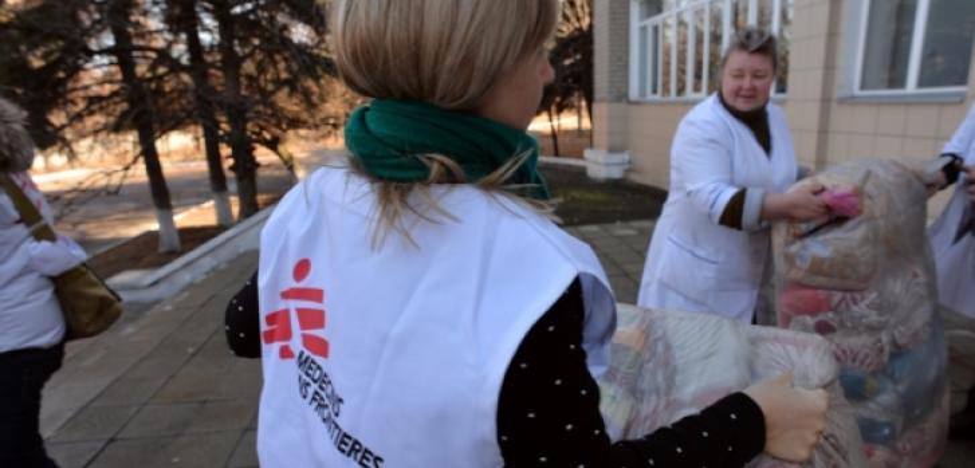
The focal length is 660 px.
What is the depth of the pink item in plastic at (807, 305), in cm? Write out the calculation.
Endpoints: (776, 317), (833, 294)
True span ≈ 18.5 cm
Span in the image = √((833 − 776)² + (317 − 294)²) = 61 px
Distance from the camera = focal length × true span / span in the image = 660 × 18.5 / 61 = 200.2 cm
